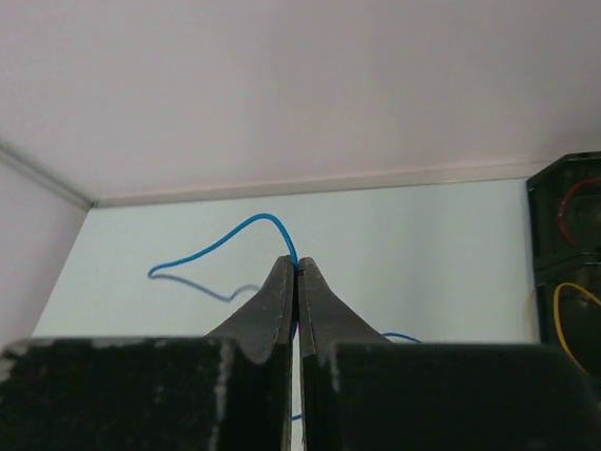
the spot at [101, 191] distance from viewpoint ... 91.0 cm.
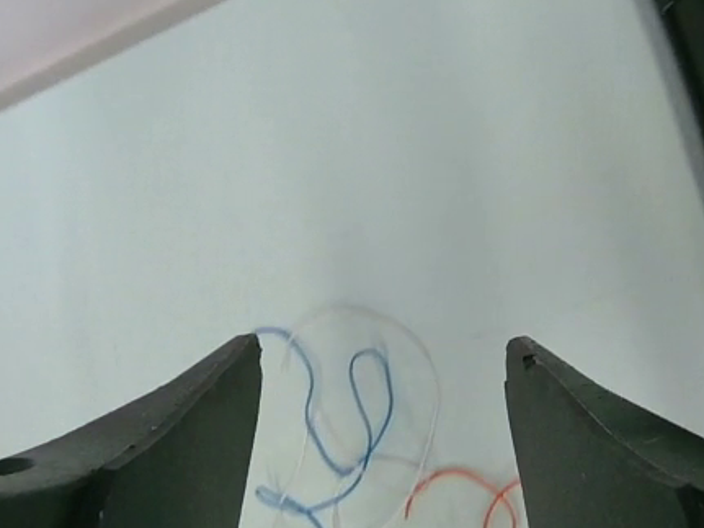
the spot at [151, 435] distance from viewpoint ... 8.9 cm.
